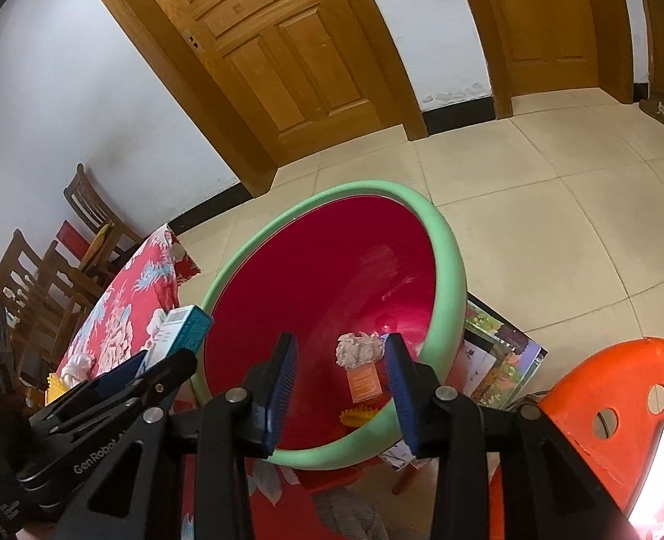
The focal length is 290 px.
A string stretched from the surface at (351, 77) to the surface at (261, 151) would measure 65 centimetres.
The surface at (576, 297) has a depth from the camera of 53 centimetres.
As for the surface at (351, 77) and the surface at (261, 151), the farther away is the surface at (261, 151).
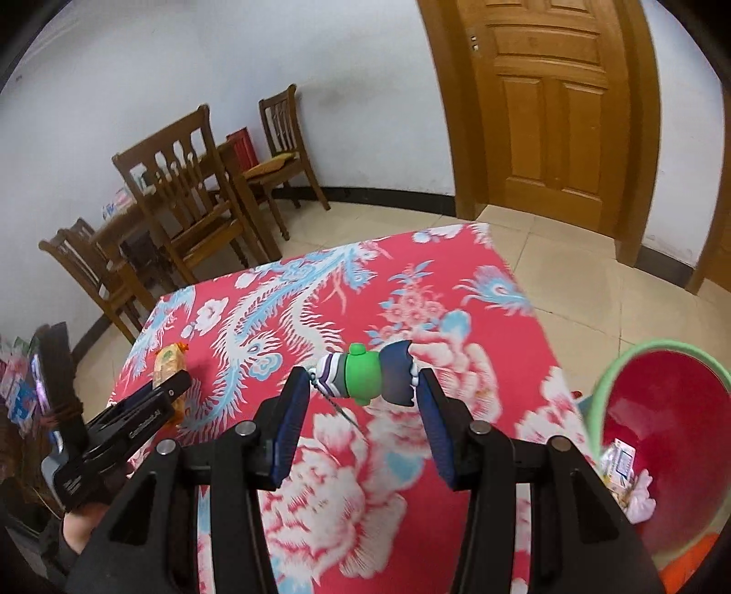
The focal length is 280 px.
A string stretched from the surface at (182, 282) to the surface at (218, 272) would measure 41 centimetres.
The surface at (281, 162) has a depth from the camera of 156 centimetres.
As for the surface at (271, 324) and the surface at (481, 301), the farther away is the surface at (271, 324).
